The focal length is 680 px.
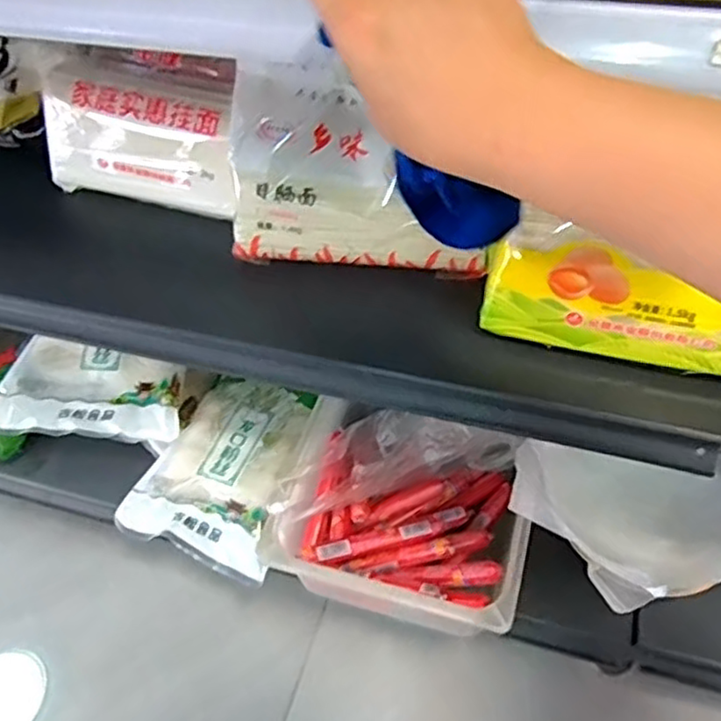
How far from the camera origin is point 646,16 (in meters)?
0.330

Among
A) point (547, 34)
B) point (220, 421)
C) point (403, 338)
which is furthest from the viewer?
point (220, 421)

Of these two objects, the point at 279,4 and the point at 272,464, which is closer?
the point at 279,4

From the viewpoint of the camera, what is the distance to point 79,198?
0.748 m

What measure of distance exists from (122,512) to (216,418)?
147 millimetres

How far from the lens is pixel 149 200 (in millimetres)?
724

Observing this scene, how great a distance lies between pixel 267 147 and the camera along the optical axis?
0.591 meters

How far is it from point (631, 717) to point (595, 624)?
13.5 centimetres

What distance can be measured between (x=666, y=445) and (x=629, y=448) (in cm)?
2.7

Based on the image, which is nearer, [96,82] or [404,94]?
[404,94]

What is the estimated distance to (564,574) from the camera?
0.706 m

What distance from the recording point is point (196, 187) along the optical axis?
2.240 feet

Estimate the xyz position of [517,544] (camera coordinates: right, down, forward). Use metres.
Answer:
(0.146, 0.171, 0.630)

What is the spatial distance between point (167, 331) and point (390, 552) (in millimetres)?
315

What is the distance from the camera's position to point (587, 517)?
0.668 m

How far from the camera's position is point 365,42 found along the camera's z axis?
0.286 metres

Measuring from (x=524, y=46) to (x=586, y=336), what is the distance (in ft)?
1.010

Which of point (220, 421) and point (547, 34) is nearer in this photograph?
point (547, 34)

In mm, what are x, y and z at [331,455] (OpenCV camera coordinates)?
(-29, 95, 675)

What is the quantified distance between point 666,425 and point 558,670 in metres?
0.370

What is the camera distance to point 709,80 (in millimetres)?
329

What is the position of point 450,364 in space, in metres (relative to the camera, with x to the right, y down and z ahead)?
(0.080, 0.004, 0.607)

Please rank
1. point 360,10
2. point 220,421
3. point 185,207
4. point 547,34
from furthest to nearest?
point 220,421
point 185,207
point 547,34
point 360,10
